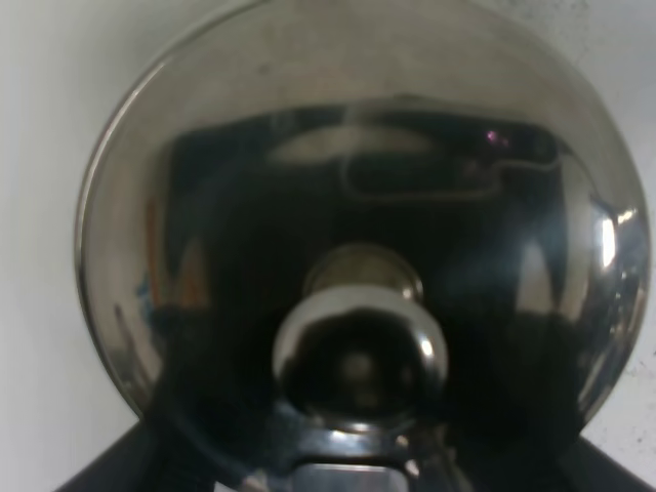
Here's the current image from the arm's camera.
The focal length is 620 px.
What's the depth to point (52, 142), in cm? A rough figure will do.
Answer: 16cm
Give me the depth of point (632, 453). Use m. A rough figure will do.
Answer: 0.16m
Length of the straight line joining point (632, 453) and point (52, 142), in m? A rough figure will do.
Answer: 0.17m
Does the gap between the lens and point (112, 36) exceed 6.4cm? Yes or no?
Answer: Yes
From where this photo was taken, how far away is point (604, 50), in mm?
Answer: 144mm
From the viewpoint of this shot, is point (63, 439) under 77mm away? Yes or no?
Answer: No
